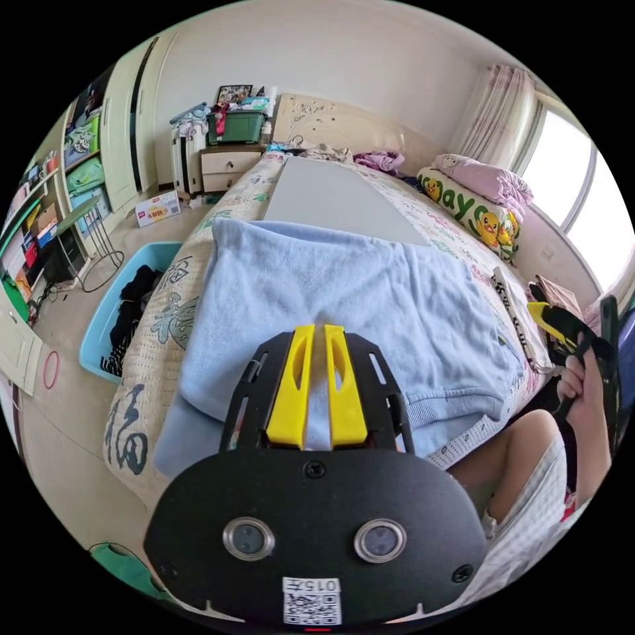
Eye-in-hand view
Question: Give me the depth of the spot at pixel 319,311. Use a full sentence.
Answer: The spot at pixel 319,311 appears at a camera distance of 20.2 cm.

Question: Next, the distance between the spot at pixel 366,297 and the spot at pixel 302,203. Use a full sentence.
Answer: A straight line from the spot at pixel 366,297 to the spot at pixel 302,203 would be 36.5 cm long.

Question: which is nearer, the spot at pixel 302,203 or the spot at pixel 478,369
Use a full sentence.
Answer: Comparing the spot at pixel 302,203 with the spot at pixel 478,369, the nearer to the camera is the spot at pixel 478,369.

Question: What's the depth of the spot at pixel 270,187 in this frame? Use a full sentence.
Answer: The photo places the spot at pixel 270,187 at a depth of 54.5 cm.

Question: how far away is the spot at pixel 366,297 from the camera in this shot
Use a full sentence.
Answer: The estimated depth of the spot at pixel 366,297 from the camera is 23.1 cm.

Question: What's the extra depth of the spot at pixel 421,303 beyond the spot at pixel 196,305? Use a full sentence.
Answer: The camera's distance to the spot at pixel 421,303 is greater than its distance to the spot at pixel 196,305 by 5.5 cm.

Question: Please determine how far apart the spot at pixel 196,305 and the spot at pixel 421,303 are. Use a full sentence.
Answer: The distance separating the spot at pixel 196,305 and the spot at pixel 421,303 is roughly 32.3 cm.

